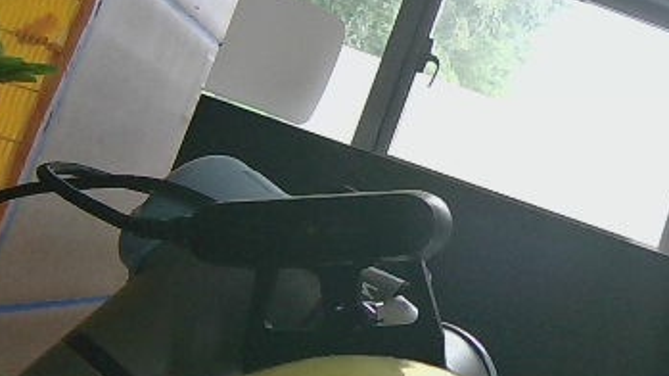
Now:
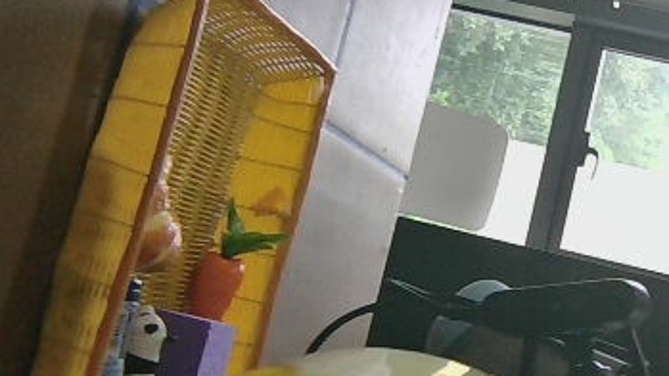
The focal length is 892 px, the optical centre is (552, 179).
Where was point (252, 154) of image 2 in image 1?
out of view
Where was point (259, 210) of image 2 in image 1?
[25, 36]
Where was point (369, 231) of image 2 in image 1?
[168, 94]
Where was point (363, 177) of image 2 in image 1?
[168, 33]
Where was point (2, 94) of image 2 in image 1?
out of view
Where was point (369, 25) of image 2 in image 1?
out of view
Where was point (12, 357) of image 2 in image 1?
out of view
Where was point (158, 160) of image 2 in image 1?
out of view
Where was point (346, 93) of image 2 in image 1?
out of view
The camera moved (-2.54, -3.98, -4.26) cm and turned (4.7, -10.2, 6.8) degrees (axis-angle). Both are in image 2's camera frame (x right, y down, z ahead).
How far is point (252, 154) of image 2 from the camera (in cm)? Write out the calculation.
Same point in image 1: out of view, so can't triangulate
Depth by eye: about 89.6 cm
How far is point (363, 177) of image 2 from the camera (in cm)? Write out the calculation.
Same point in image 1: (168, 33)
Lens distortion: small
Without the rotation = (168, 33) rotated by (-4.7, 10.2, -6.8) degrees = (337, 148)
Disparity in y = 148 - 177 = -29 px
Pixels from centre = 148 - 179 = -31 px
Depth = (focal length * move down - pixels from centre * move ahead) / disparity = (892 * (-3.98) - (-31) * (-4.26)) / (-29) = (-3550.16 - 132.06) / (-29) = -3682.22 / (-29) = 127.0 cm
